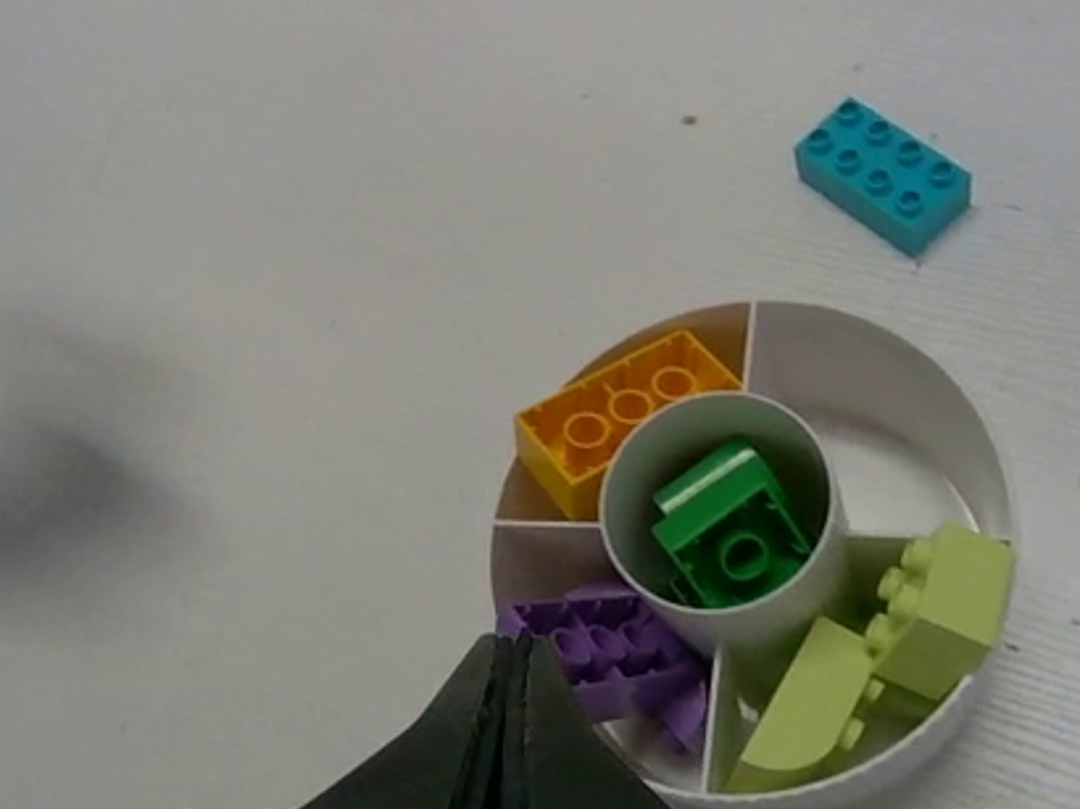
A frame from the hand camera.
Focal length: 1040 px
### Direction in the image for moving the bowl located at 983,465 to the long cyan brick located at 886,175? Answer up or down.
up

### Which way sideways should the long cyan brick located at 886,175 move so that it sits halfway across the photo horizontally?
left

